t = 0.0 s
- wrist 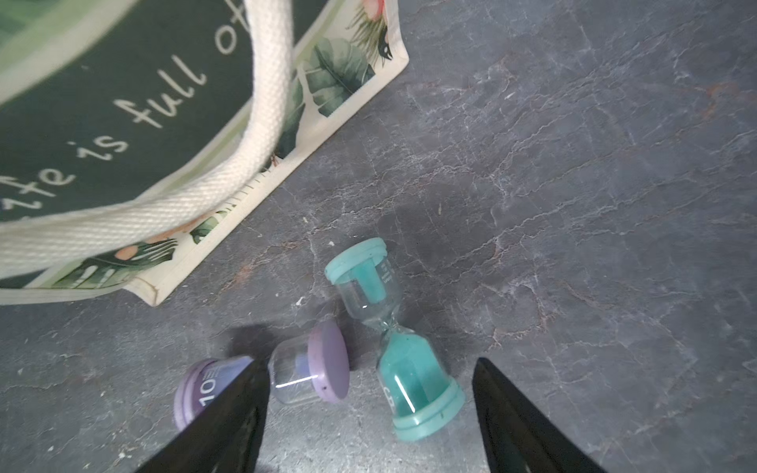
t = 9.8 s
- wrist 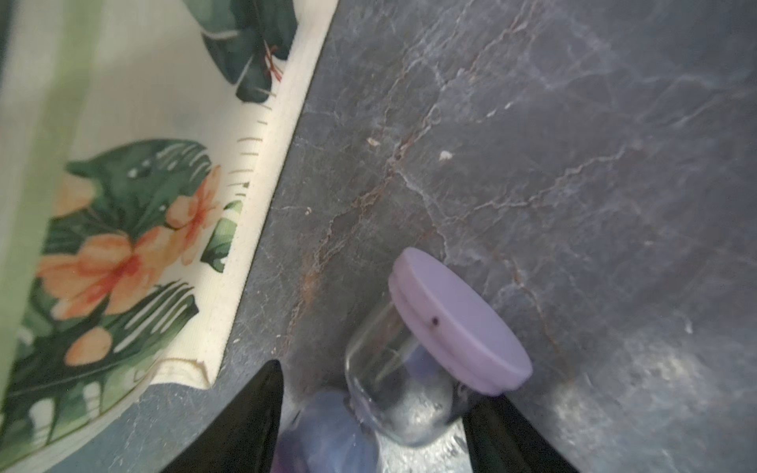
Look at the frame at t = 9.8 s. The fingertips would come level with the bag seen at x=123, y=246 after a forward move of 0.006 m.
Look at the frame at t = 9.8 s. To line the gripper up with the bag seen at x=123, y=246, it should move 0.075 m to the left and 0.048 m up.
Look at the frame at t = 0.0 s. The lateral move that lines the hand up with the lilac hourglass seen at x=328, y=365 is 0.027 m to the left.
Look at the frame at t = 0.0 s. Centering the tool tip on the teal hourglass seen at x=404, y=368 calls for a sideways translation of 0.016 m to the right.
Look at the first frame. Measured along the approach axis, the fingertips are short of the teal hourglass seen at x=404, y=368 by 0.036 m.
